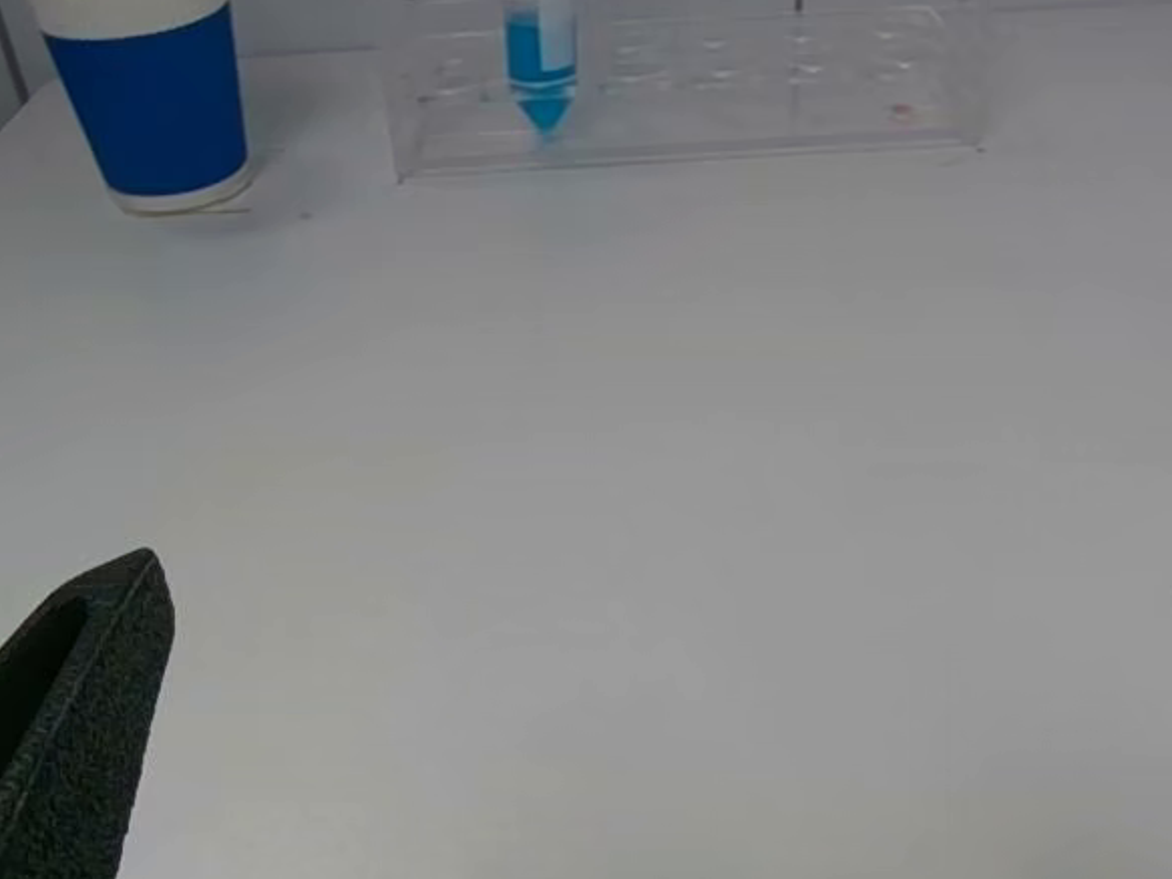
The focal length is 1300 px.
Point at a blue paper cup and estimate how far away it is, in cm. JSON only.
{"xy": [137, 17], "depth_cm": 46.6}
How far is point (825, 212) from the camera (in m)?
0.483
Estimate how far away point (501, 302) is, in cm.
44.4
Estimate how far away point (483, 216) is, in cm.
50.0
